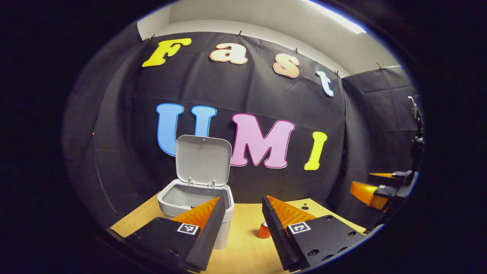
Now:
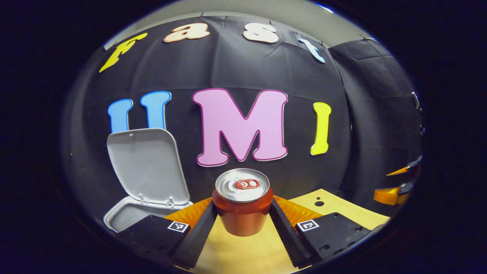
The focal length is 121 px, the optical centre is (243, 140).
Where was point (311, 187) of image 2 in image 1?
[302, 195]
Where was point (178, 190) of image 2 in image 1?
[221, 177]
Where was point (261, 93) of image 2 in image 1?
[277, 122]
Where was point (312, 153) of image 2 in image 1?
[305, 168]
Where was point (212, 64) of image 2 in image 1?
[248, 94]
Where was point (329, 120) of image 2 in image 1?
[323, 146]
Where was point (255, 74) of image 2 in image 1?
[276, 106]
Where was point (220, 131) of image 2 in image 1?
[246, 144]
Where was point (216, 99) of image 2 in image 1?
[247, 122]
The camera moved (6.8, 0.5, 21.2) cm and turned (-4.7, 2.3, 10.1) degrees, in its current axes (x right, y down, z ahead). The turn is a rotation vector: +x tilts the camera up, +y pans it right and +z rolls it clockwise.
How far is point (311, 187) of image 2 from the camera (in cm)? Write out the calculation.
Same point in image 1: (302, 195)
Lens distortion: too large to triangulate
Depth: about 58.9 cm
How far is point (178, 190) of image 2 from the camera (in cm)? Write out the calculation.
Same point in image 1: (221, 177)
Lens distortion: too large to triangulate
Depth: about 21.5 cm
